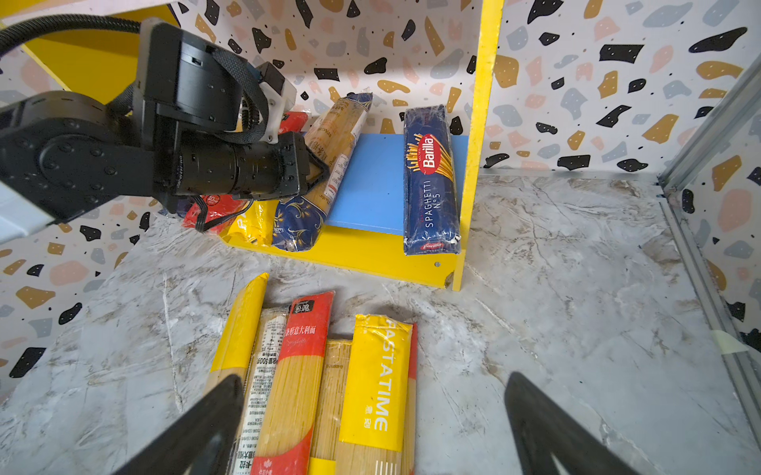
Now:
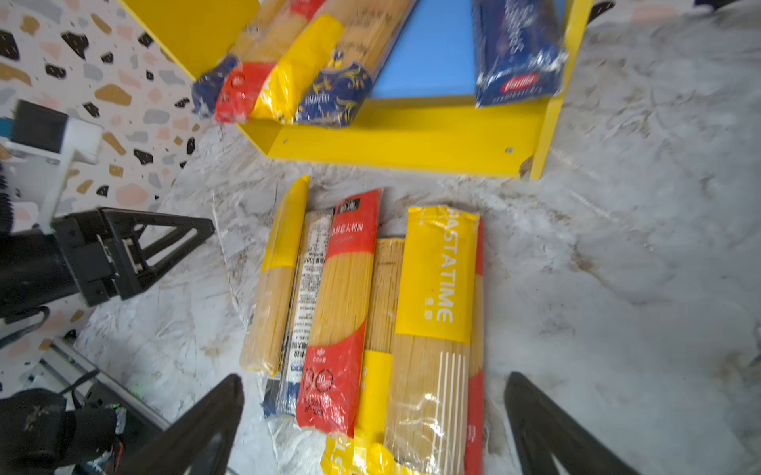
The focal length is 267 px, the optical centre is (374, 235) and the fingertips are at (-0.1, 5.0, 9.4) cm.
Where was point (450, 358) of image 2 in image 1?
[384, 467]
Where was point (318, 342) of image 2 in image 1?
[266, 452]
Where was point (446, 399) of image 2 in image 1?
out of view
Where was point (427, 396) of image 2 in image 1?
out of view
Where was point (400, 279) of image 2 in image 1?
[346, 383]
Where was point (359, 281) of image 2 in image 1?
[308, 386]
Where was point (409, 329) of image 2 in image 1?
[351, 438]
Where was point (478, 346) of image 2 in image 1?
[409, 450]
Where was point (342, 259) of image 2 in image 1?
[294, 362]
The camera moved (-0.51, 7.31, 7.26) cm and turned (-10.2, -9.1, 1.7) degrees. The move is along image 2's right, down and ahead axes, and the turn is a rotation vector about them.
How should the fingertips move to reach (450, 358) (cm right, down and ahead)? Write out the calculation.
Same point in image 1: (384, 467)
Lens distortion: small, but non-square pixels can throw off triangulation
Depth by eye ≈ 24.8 cm
Right of the camera ≈ 7.0 cm
Down from the camera ≈ 10.7 cm
From the fingertips = (right, down, depth) − fingertips = (7.0, 10.7, 24.8) − (-0.1, 5.0, 9.4) = (7.1, 5.7, 15.4) cm
Would closing now pinch that exact spot? no
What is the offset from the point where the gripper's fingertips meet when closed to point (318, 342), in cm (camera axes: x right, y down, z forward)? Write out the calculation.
Same point in image 1: (266, 452)
Lens distortion: small, but non-square pixels can throw off triangulation
Depth by eye ≈ 31.3 cm
Right of the camera ≈ -6.6 cm
Down from the camera ≈ 11.9 cm
From the fingertips = (right, down, depth) − fingertips = (-6.6, 11.9, 31.3) − (-0.1, 5.0, 9.4) = (-6.5, 6.9, 21.9) cm
Would closing now pinch that exact spot? no
